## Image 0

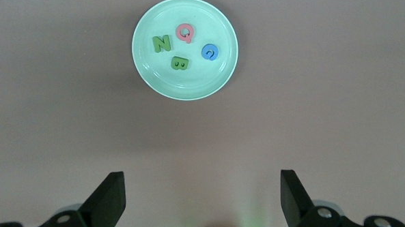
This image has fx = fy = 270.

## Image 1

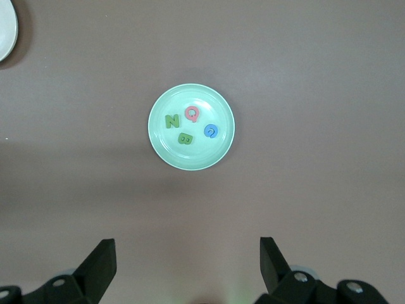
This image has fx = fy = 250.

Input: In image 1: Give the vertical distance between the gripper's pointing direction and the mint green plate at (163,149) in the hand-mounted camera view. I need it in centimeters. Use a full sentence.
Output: Seen from the wrist camera, the mint green plate at (163,149) sits off the gripper axis vertically, at 2.0 centimetres up.
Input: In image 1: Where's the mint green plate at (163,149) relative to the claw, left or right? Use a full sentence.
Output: To reach the mint green plate at (163,149), the hand has to go left.
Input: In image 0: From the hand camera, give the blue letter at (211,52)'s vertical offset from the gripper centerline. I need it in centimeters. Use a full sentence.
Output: The up/down offset of the blue letter at (211,52) from the tool axis, in the gripper's frame, is 7.0 centimetres up.
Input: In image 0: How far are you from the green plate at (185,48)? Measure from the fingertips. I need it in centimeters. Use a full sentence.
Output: Measured at the fingertips, my distance to the green plate at (185,48) is 37.7 centimetres.
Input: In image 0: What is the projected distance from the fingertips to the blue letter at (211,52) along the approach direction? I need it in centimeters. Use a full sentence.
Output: The along-axis distance from the fingertips to the blue letter at (211,52) works out to 36.3 centimetres.
